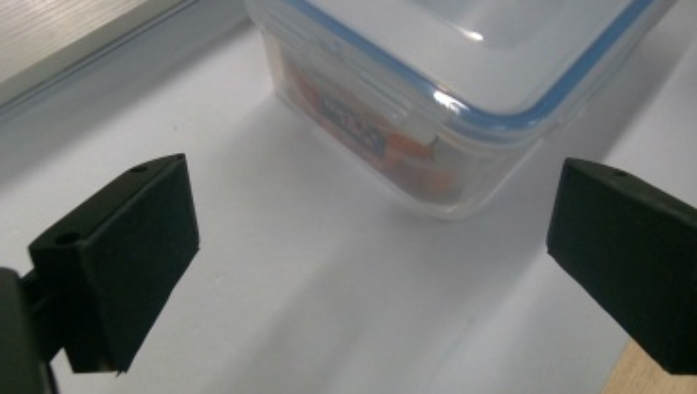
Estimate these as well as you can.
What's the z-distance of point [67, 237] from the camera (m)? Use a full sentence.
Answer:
From the lens, point [67, 237] is about 0.066 metres away.
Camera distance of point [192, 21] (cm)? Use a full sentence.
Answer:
In camera coordinates, point [192, 21] has a depth of 22.2 centimetres.
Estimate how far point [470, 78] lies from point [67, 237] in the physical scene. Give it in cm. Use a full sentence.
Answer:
Measured in 3D, the distance from point [67, 237] to point [470, 78] is 10.1 centimetres.
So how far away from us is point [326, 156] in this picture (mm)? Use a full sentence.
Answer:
Point [326, 156] appears at a camera distance of 181 millimetres.
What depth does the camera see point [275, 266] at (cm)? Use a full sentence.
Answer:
Relative to the camera, point [275, 266] sits at a depth of 15.7 centimetres.
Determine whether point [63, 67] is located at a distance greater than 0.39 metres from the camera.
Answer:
no
